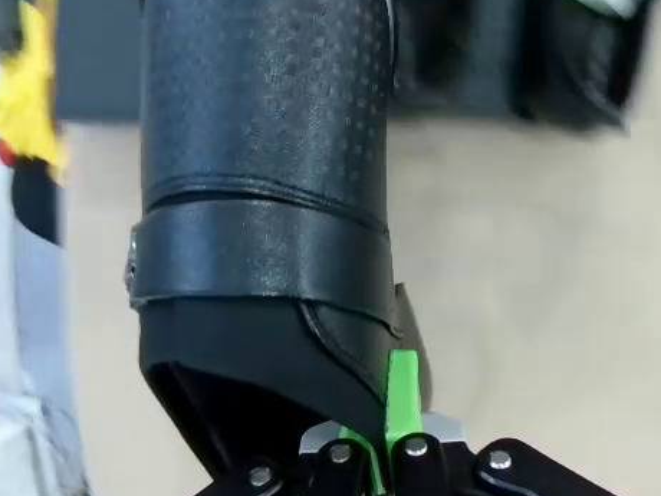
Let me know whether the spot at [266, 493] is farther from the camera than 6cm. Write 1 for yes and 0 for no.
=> 1
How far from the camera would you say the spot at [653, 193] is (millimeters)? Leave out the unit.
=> 383
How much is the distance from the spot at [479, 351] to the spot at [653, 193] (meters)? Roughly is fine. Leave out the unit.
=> 0.20
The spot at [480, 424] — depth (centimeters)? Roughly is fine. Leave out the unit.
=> 42
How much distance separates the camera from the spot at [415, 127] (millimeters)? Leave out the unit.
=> 406
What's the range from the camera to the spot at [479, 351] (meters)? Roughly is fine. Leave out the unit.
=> 0.41
